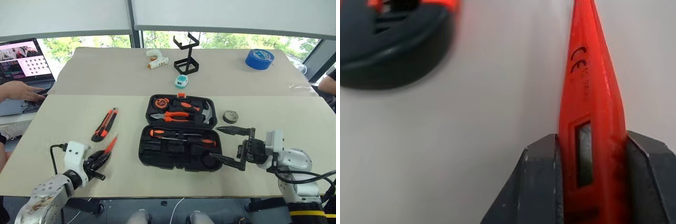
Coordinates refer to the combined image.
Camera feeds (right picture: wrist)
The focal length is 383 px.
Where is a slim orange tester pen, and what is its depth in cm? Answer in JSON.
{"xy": [585, 97], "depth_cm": 9.3}
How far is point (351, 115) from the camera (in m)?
0.10
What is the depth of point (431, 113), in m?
0.11
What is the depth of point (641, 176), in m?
0.08
